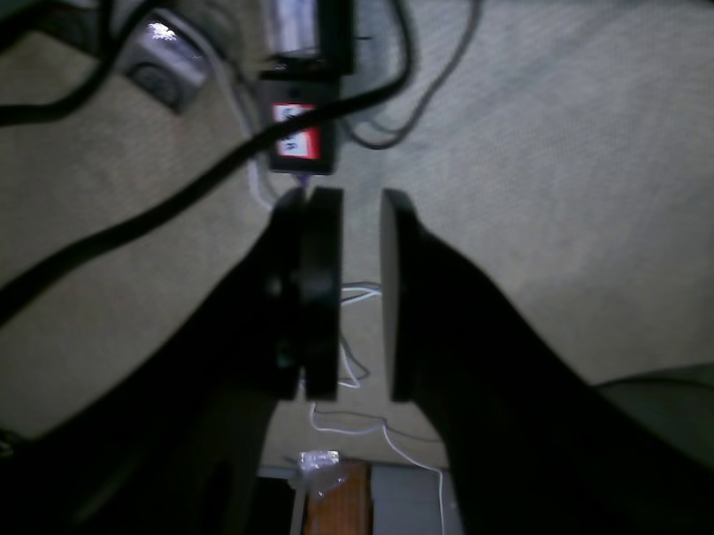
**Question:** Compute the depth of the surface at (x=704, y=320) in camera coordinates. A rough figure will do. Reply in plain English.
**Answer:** About 72 cm from the camera.

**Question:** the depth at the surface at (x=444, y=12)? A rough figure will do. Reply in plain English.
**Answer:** Its depth is about 46 cm.

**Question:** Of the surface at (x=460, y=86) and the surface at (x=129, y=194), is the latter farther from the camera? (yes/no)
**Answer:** Yes.

